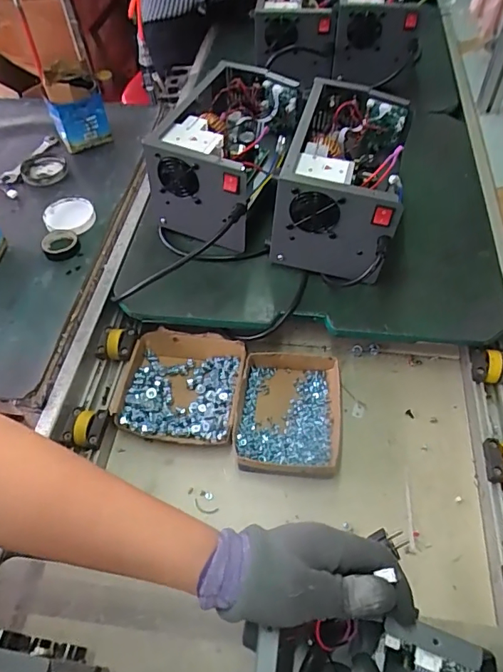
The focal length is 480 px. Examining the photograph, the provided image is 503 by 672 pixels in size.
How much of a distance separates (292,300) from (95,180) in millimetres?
485

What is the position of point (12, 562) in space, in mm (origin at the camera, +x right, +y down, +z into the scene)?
(-264, 250, 533)

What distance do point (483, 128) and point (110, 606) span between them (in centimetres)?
108.4

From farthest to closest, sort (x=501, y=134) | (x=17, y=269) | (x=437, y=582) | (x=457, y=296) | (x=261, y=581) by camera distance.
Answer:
(x=501, y=134), (x=17, y=269), (x=457, y=296), (x=437, y=582), (x=261, y=581)

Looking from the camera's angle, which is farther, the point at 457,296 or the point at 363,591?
the point at 457,296

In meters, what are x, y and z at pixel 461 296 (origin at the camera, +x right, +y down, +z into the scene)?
(0.315, -0.059, 0.724)

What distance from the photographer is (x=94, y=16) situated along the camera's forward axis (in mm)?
1868

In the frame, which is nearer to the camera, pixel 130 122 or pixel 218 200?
pixel 218 200

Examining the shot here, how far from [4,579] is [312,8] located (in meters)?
1.162

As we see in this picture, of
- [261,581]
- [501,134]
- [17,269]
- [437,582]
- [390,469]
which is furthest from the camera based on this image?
[501,134]

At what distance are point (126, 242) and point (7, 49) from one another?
1567 mm

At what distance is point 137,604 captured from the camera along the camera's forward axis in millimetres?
498

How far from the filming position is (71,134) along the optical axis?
943mm

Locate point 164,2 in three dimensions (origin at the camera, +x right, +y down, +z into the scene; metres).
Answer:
(-0.243, -0.926, 1.341)

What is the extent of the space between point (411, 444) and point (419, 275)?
261 mm

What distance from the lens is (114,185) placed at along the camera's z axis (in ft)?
3.041

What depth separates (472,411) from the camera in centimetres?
68.8

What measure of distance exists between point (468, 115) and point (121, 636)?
3.649 ft

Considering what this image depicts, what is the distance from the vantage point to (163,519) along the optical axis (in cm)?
33.6

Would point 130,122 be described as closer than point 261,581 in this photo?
No

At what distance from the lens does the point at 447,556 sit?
1.920 feet

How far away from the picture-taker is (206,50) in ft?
4.290

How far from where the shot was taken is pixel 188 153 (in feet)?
2.300
